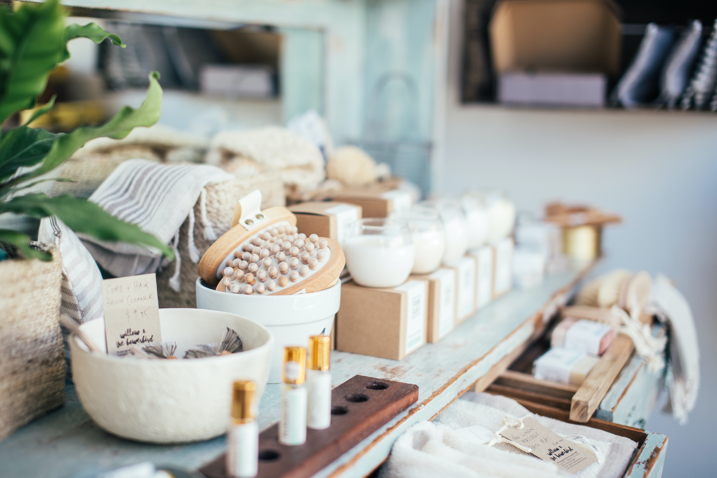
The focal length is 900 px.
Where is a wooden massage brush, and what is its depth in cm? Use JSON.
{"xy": [270, 254], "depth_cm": 84.5}
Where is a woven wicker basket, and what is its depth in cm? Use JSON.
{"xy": [220, 226], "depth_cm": 94.1}
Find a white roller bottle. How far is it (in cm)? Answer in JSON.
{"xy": [293, 398], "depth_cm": 68.9}
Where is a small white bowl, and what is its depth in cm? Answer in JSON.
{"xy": [171, 380], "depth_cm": 68.5}
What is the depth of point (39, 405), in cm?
76.6
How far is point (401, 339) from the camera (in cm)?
90.3
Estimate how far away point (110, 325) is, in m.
0.76
